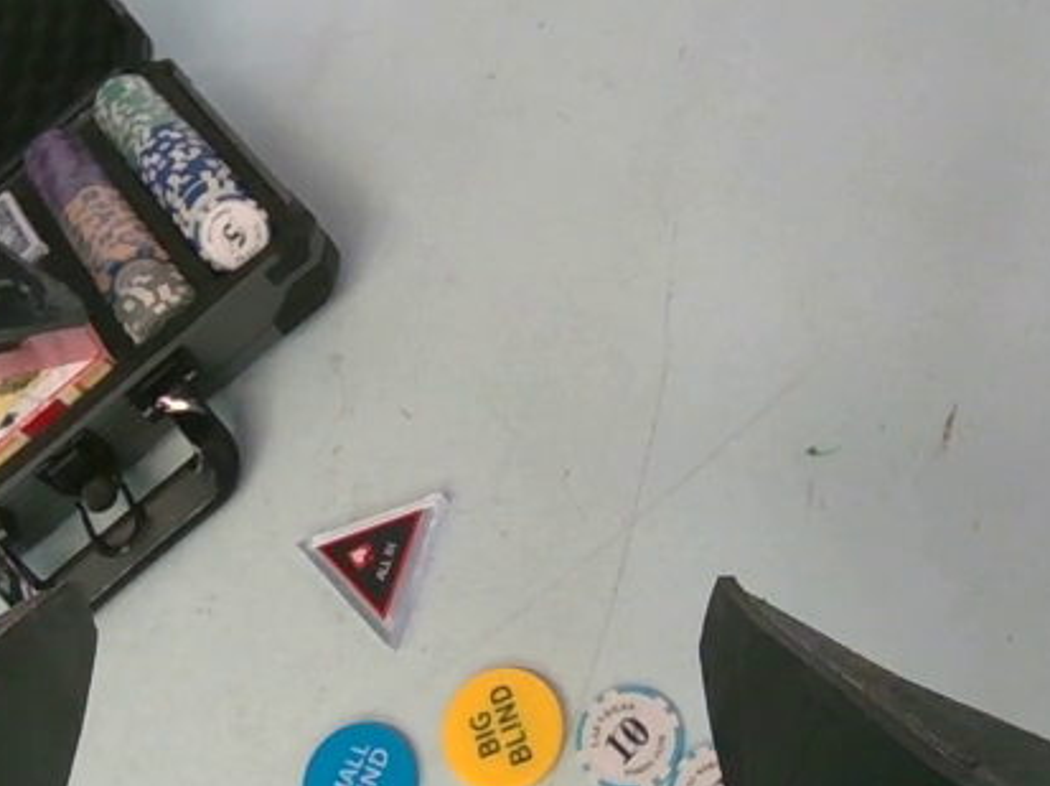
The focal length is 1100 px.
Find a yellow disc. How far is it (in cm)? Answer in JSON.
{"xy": [502, 733], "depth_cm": 42.9}
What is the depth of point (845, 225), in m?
0.47
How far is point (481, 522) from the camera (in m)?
0.48
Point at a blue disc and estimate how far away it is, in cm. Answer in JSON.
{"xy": [359, 777], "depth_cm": 44.6}
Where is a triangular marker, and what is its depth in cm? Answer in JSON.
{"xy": [367, 555], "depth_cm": 49.4}
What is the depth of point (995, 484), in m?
0.40
